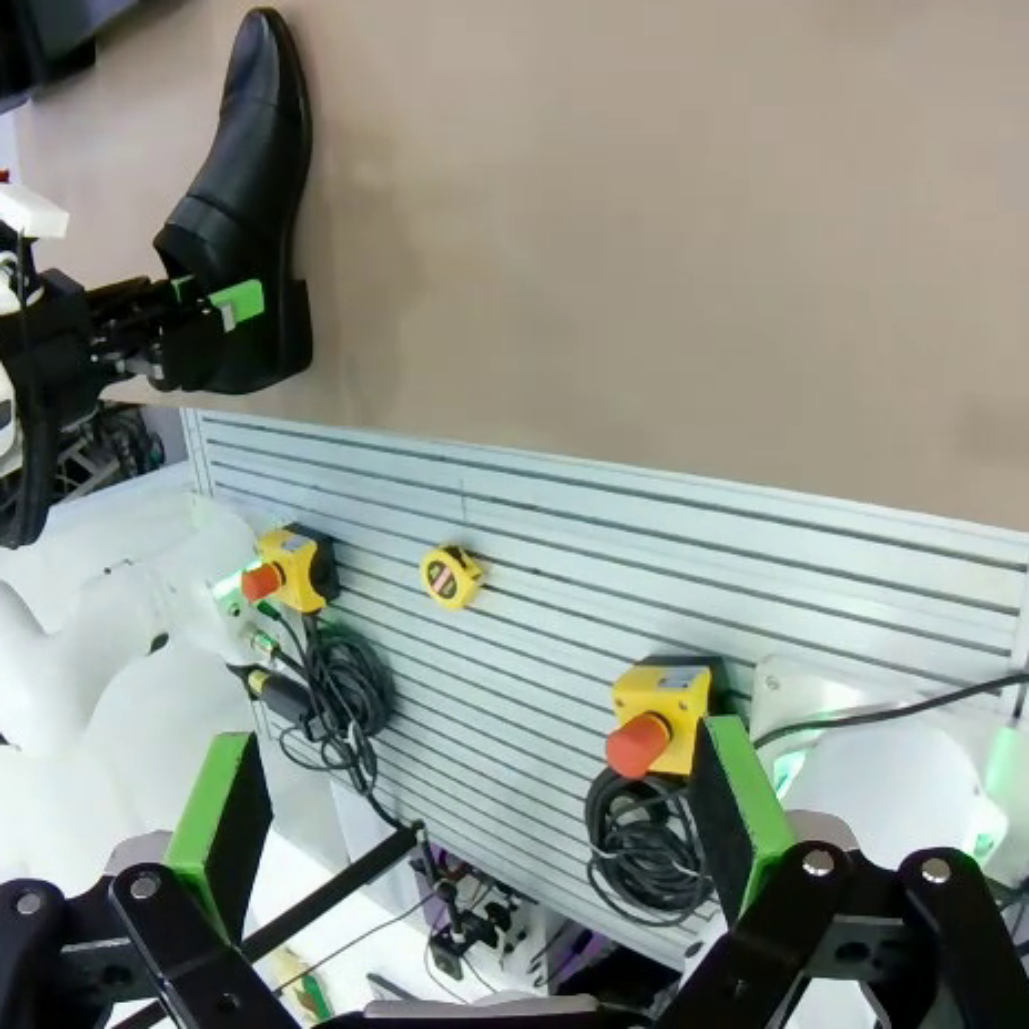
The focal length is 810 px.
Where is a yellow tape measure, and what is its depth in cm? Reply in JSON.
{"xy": [453, 575], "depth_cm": 75.1}
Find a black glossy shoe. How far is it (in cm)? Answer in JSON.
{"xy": [227, 236], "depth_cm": 48.6}
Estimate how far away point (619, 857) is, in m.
0.697
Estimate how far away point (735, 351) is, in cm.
36.3
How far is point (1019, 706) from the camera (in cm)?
42.9
